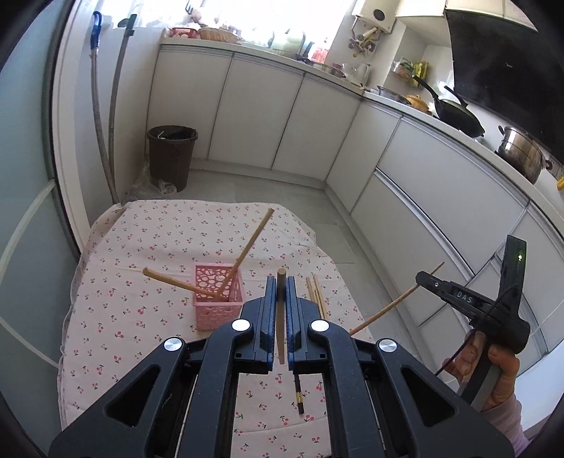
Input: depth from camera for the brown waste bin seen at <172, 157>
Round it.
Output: approximately 86 cm
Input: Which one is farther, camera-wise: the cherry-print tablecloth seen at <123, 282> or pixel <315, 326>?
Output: the cherry-print tablecloth seen at <123, 282>
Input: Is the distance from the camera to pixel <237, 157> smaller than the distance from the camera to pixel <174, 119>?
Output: no
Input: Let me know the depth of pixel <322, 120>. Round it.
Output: approximately 117 cm
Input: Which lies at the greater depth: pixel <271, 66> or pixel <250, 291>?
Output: pixel <271, 66>
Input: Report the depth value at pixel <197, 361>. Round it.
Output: approximately 6 cm
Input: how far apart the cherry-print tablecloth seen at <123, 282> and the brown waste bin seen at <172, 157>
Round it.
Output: approximately 71 cm
